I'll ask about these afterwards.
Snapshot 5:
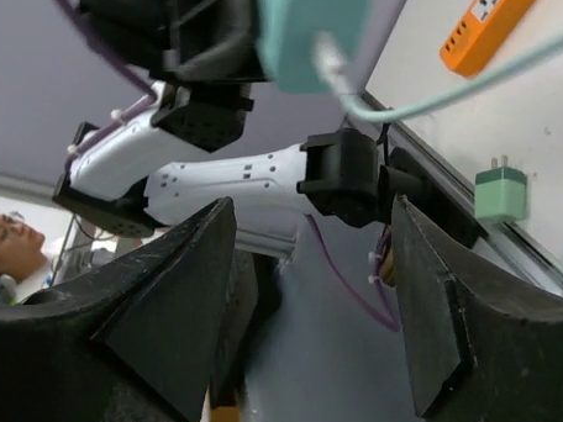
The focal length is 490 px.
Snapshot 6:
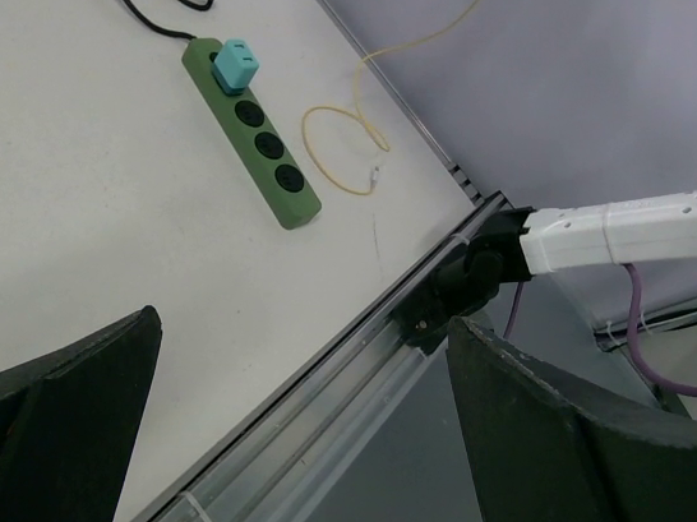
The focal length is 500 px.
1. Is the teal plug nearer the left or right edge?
Left.
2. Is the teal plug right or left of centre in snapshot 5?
Right.
